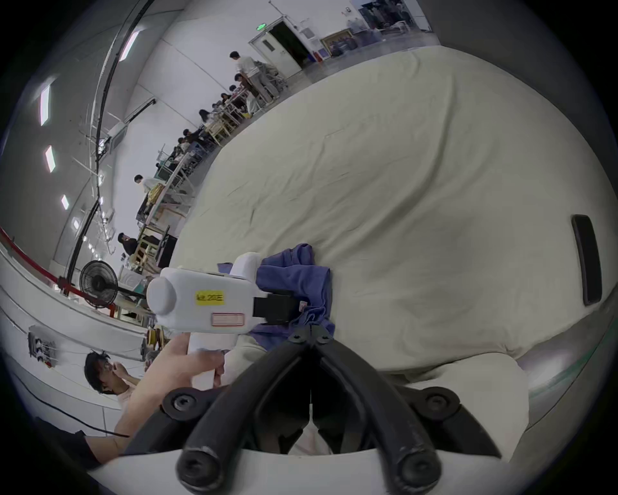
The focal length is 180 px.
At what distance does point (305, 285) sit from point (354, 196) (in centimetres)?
19.5

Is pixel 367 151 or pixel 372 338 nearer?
pixel 372 338

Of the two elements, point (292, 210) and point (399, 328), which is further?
point (292, 210)

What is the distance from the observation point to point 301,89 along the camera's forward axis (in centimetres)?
284.7

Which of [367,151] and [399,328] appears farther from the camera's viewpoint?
[367,151]

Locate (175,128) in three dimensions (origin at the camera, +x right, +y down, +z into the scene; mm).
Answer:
(-6033, -5387, 5659)

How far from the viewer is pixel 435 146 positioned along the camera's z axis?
279 millimetres

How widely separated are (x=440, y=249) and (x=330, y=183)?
0.272 metres

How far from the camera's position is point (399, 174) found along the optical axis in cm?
30.6

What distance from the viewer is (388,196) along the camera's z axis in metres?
0.302

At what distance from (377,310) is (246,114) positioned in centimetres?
527.6

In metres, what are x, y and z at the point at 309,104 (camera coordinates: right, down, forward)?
(0.002, -0.697, 0.716)

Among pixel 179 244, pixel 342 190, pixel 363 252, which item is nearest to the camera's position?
pixel 363 252

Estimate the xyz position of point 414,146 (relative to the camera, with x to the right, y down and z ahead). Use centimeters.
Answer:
(22.3, -21.4, 30.8)

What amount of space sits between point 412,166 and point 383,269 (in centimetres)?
21.0

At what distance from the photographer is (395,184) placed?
30.4 cm

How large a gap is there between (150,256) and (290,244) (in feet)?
13.497

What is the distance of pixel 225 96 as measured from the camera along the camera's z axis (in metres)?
4.077

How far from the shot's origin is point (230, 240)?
55.1 centimetres

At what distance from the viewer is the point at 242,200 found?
2.031 ft

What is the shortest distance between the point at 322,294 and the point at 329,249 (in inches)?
3.34

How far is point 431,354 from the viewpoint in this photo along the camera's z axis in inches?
6.86

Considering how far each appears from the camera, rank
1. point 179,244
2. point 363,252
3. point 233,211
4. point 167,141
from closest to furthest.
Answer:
point 363,252, point 233,211, point 179,244, point 167,141
